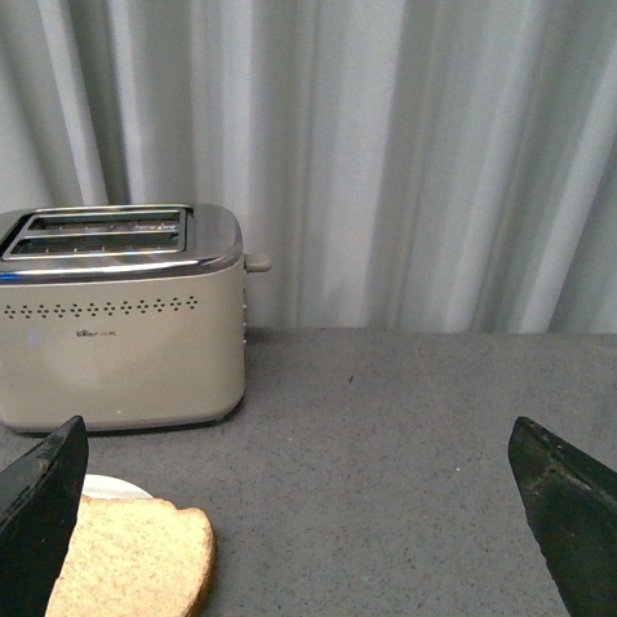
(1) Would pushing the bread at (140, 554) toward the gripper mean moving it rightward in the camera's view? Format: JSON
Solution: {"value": "yes"}
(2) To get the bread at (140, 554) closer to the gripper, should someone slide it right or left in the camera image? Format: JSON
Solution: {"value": "right"}
